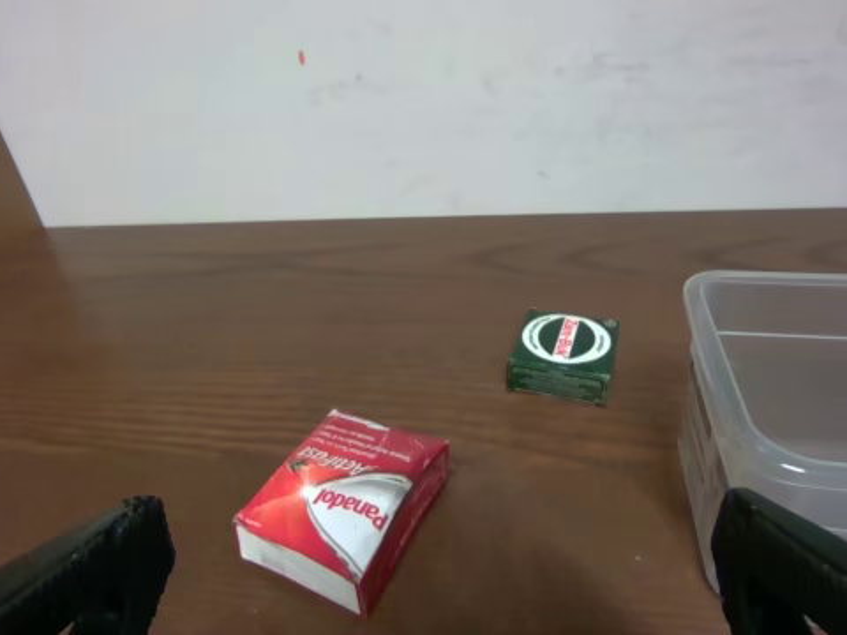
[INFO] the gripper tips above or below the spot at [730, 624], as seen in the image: above
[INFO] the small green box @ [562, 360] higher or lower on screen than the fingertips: higher
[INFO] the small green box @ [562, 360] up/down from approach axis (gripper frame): down by 10.5 cm
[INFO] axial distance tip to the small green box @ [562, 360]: 23.3 cm
